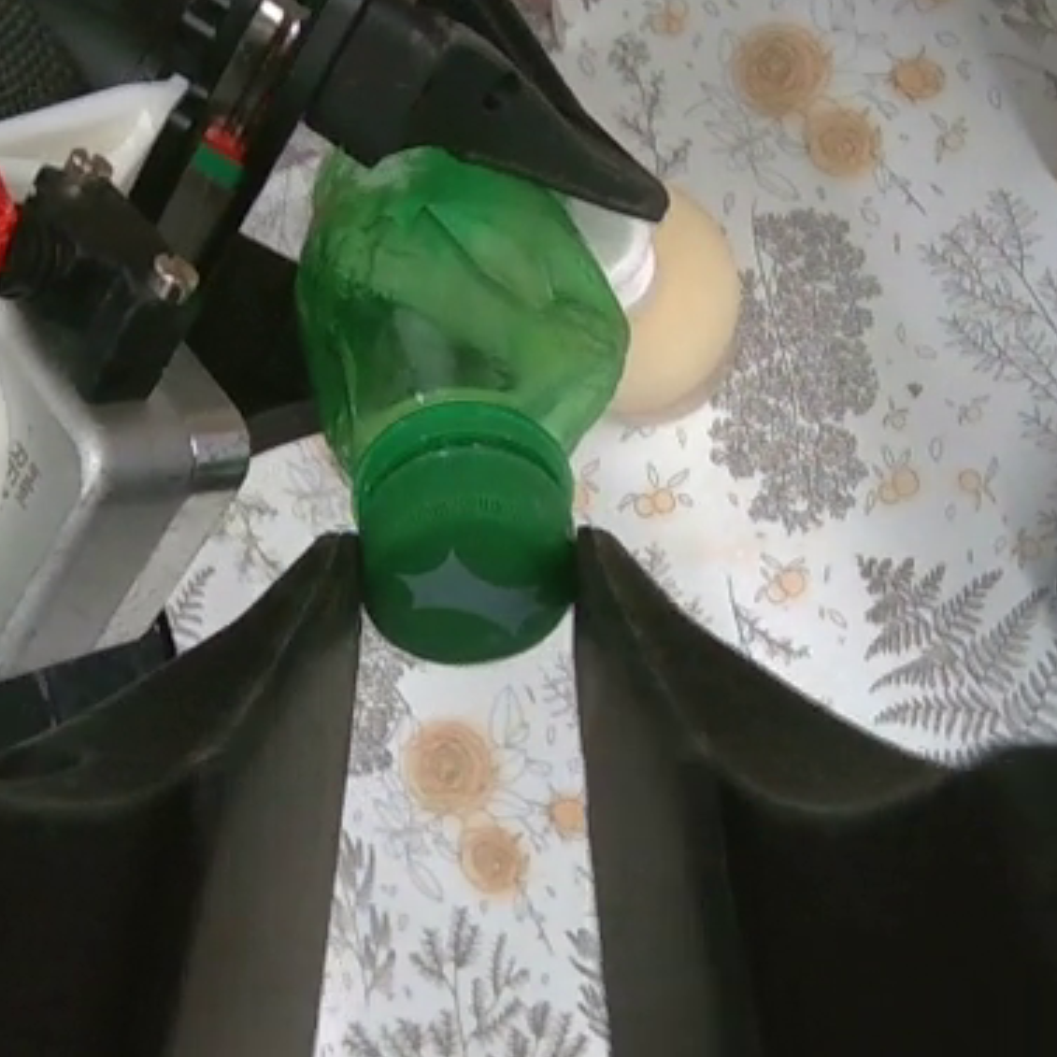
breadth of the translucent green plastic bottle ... 5.2 cm
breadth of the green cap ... 2.8 cm
